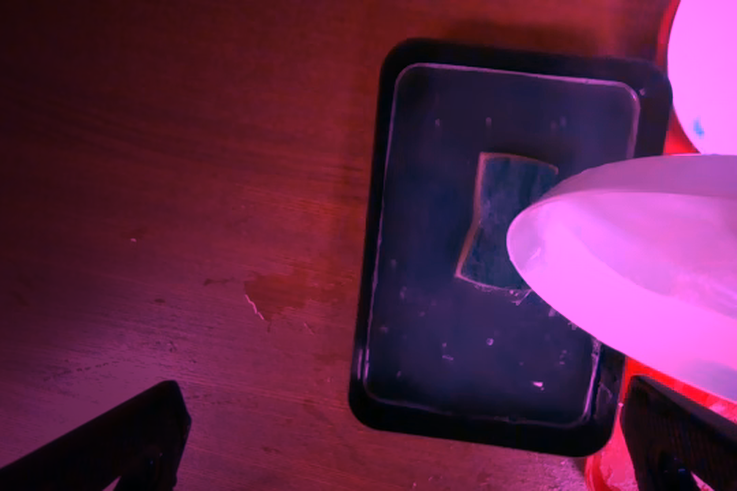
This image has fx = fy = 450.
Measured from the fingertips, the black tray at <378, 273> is 245 mm away.
